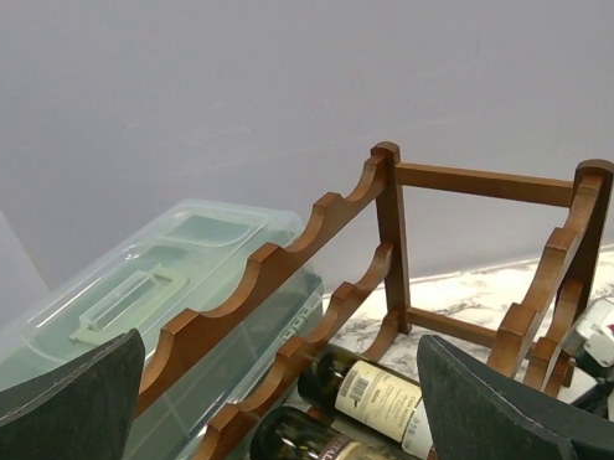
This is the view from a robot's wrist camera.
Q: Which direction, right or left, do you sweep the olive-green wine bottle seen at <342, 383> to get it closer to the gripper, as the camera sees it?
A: Left.
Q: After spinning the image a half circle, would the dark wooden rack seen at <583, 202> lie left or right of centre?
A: Left.
